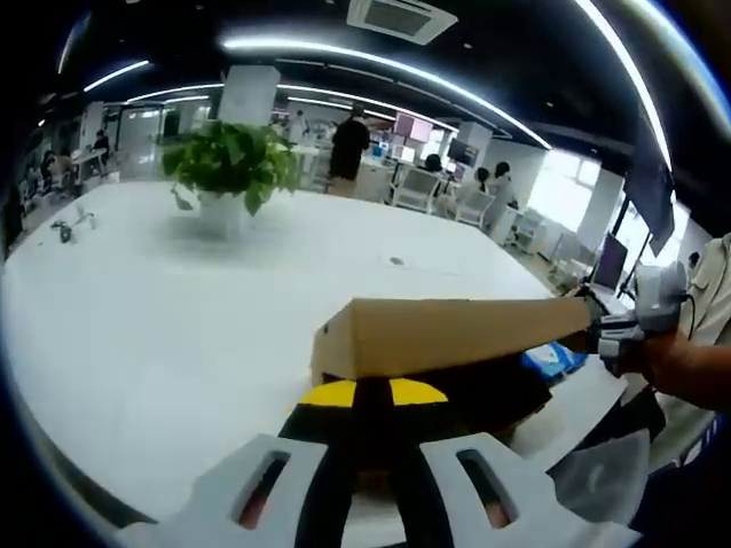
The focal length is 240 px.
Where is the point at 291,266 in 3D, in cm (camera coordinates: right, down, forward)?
(-16.3, -1.6, 51.6)

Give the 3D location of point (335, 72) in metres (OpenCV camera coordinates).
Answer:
(-0.736, -4.508, 4.008)

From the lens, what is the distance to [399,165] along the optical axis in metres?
2.99

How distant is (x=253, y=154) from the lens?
16.96 inches

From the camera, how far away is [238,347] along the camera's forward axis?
11.97 inches

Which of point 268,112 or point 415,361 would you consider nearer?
point 415,361

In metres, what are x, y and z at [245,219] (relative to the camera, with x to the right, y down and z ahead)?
(-0.328, -0.147, 0.592)

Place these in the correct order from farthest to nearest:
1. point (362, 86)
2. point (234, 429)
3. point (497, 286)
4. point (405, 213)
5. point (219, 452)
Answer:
point (362, 86)
point (405, 213)
point (497, 286)
point (234, 429)
point (219, 452)

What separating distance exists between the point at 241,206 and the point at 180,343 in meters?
0.37

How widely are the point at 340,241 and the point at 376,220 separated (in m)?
0.28

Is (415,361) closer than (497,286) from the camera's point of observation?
Yes

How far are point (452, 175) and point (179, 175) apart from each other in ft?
12.48

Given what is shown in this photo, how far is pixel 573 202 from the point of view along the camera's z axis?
10.847 ft

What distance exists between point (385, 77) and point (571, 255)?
5191 millimetres

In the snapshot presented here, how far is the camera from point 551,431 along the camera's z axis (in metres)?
0.26

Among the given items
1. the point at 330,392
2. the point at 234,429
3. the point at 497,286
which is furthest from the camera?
the point at 497,286

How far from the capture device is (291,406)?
254 mm

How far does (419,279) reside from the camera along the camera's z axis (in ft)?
1.98

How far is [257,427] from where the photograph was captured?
217mm

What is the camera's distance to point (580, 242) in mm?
3151

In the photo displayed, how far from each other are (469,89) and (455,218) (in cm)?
290.5

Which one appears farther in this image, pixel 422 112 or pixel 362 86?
pixel 422 112

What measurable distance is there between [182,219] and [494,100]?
534.2 centimetres
